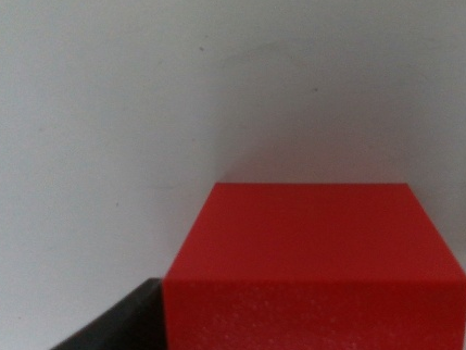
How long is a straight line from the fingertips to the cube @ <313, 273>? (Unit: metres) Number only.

0.041

